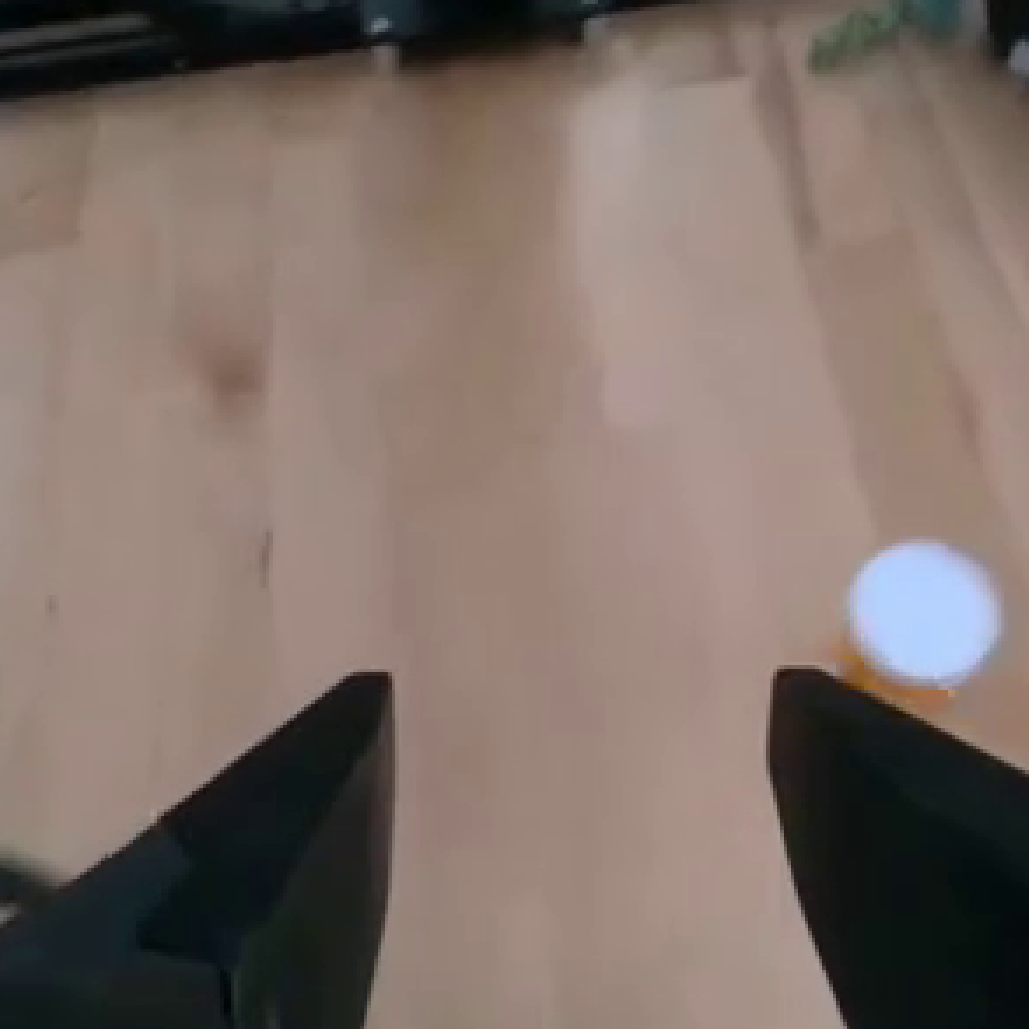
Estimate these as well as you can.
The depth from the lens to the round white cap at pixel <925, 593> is 358 mm.
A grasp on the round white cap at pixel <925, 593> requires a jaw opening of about 45 mm.
